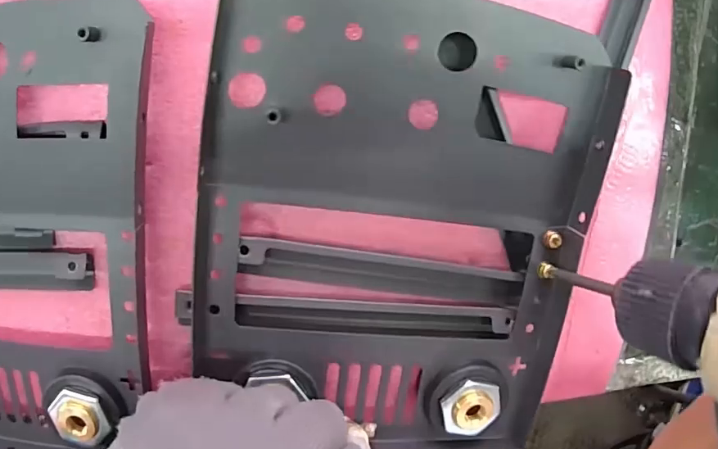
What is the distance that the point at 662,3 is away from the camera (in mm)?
197

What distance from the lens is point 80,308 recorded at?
192mm

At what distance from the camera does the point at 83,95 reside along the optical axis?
0.172 meters

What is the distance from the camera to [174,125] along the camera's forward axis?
18.2 cm

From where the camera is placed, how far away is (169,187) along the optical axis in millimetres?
186

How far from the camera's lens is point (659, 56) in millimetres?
203

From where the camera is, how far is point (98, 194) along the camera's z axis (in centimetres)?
17.0

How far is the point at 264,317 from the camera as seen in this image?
0.661ft

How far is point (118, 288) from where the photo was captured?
0.593ft

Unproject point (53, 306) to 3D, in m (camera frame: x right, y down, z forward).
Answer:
(-0.137, 0.033, 0.192)

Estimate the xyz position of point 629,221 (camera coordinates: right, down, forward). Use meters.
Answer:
(0.134, -0.004, 0.224)

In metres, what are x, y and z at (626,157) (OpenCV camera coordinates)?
(0.126, -0.034, 0.213)
